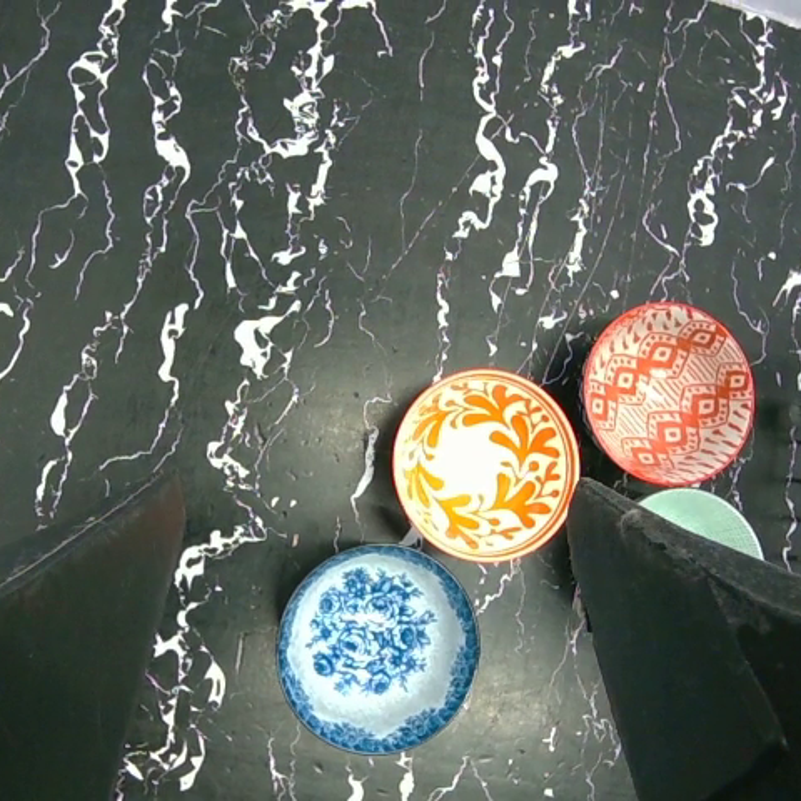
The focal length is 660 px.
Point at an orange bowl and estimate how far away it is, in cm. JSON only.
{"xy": [486, 466], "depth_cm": 43.2}
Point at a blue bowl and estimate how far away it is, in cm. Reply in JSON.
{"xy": [379, 649], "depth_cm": 41.5}
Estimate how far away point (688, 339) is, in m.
0.44
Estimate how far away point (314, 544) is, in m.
0.43
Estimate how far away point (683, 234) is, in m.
0.49
